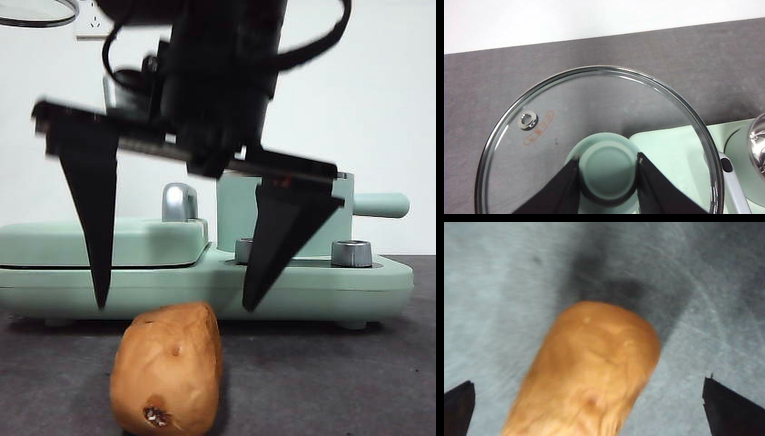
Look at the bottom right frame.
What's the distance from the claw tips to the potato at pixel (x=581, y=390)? About 4 millimeters.
